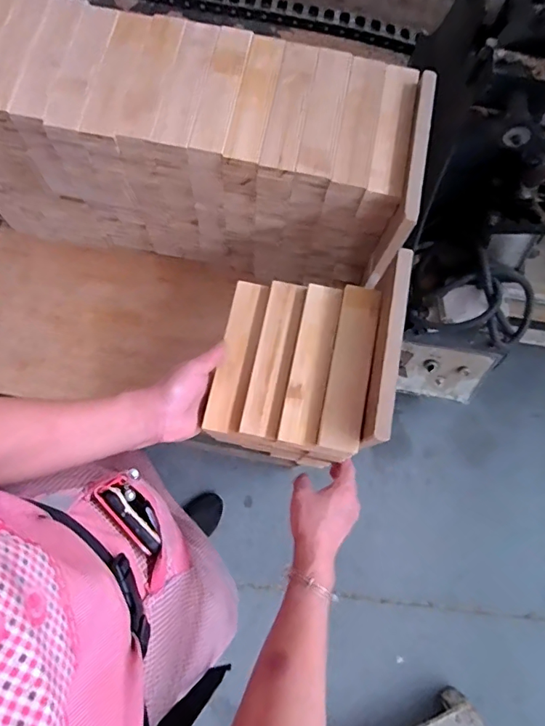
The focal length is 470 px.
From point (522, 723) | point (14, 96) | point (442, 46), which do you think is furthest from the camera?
point (522, 723)

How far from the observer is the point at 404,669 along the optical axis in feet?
4.013

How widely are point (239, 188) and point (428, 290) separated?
0.687 m

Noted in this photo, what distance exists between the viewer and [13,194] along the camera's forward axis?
698mm

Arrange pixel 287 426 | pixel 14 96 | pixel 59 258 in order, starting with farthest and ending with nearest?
1. pixel 59 258
2. pixel 14 96
3. pixel 287 426

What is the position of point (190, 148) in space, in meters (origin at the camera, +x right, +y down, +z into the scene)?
(-0.094, -0.246, 0.535)

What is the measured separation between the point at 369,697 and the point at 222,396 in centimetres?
112.2

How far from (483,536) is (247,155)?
4.015ft

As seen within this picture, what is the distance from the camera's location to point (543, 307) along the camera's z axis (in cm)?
122.5

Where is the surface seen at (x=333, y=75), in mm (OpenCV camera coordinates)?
(75, -357, 580)

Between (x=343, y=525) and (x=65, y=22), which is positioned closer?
(x=343, y=525)

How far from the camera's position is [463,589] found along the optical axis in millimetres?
1267

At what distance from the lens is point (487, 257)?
0.991 m

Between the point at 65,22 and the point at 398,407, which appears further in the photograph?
the point at 398,407

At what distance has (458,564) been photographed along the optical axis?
128.2cm

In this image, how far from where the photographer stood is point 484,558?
1.286 meters

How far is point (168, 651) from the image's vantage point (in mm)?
476

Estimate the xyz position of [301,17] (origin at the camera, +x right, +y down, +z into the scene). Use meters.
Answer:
(0.088, -1.056, 1.427)

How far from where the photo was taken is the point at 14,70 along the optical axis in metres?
0.552

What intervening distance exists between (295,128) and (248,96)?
2.81 inches

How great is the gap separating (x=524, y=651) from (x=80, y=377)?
1298mm

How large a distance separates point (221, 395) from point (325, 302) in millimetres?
159

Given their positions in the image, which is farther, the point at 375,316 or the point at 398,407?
the point at 398,407
